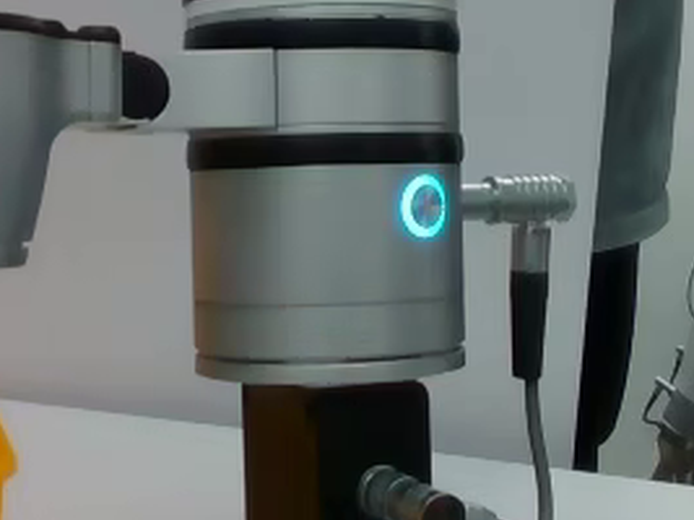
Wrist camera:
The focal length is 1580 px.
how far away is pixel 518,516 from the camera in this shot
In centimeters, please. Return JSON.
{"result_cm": 73.5}

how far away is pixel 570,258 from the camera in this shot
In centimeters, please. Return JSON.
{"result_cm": 84.6}

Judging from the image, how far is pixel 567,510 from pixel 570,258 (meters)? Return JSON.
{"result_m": 0.154}

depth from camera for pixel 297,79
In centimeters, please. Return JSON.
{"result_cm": 32.5}

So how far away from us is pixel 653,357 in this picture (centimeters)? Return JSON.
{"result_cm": 252.8}

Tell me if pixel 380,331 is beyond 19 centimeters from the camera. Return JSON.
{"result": true}

